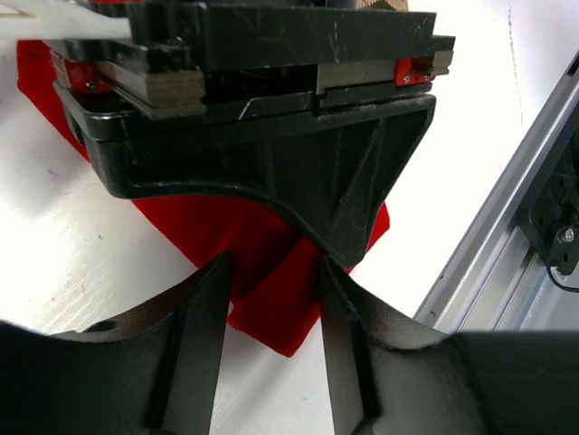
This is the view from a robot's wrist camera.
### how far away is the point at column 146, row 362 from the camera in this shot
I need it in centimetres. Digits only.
6.2

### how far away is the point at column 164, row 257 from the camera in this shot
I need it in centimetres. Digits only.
15.3

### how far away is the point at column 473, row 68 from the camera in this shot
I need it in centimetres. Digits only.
24.5

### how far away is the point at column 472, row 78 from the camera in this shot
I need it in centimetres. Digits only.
24.4

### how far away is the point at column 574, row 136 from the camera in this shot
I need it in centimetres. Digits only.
27.7

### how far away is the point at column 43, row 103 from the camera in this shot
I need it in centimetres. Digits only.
13.3

